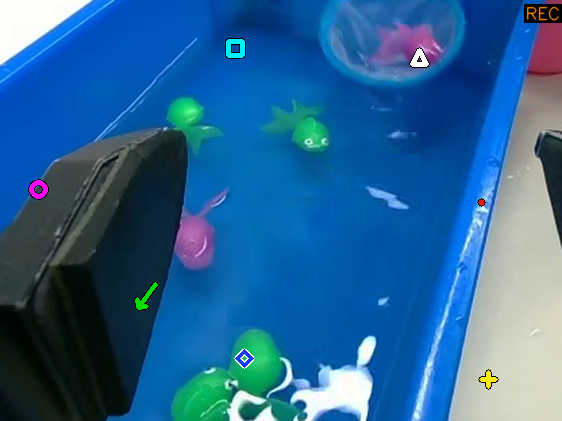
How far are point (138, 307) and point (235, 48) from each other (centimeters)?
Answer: Point (235, 48) lies at a distance from point (138, 307) of about 27.1 cm.
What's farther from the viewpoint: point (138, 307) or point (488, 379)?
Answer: Between point (138, 307) and point (488, 379), the one lying at greater depth is point (488, 379).
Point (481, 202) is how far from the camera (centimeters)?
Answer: Seen from the camera, point (481, 202) lies at a depth of 16.2 cm.
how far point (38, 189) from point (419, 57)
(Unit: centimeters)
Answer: The distance from point (38, 189) to point (419, 57) is 22.9 cm.
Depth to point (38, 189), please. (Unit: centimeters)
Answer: Point (38, 189) has a depth from the camera of 6.9 cm.
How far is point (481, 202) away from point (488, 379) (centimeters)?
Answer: The Euclidean distance from point (481, 202) to point (488, 379) measures 7.1 cm.
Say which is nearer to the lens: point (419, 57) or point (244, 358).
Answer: Depth-wise, of point (419, 57) and point (244, 358), the nearer is point (244, 358).
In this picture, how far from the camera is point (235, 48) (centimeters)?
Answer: From the lens, point (235, 48) is about 32.1 cm away.
